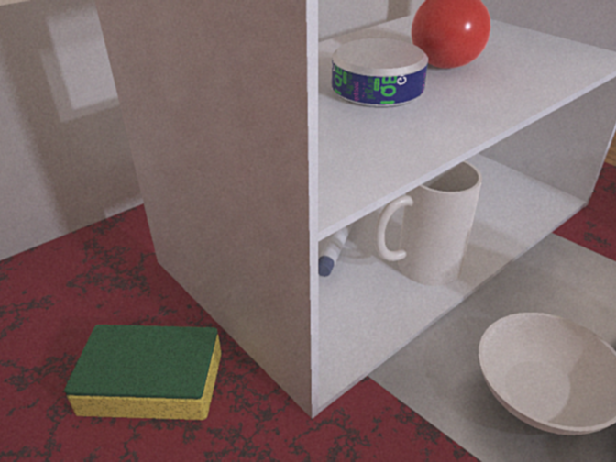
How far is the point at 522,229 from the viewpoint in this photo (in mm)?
625

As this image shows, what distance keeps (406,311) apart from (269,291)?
178 mm

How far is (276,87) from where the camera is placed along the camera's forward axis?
0.942 feet

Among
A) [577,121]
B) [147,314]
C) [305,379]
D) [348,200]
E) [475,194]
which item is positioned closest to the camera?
[348,200]

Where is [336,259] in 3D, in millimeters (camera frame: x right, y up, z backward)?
(32, -31, -586)

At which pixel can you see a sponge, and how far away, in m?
[146,372], 0.437 m

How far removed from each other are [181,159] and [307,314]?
16.3 cm

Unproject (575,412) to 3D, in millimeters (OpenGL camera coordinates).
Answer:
(218, -148, -435)

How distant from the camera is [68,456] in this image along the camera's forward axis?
0.418 m

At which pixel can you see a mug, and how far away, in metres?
(434, 225), 0.507 metres

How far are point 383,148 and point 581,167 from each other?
0.370m

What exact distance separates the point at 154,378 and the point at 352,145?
24.3 centimetres

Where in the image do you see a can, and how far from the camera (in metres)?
(379, 72), 0.445 metres

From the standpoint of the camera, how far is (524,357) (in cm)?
47.8

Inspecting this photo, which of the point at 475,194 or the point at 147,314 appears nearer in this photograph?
the point at 475,194

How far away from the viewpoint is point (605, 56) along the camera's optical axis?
22.09 inches

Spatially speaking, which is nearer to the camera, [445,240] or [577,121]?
[445,240]

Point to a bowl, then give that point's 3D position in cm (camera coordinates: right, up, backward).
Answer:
[555, 373], at (21.6, -12.4, -46.6)

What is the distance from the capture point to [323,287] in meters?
0.552

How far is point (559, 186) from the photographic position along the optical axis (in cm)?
68.7

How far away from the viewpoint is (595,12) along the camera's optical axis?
57.1 centimetres
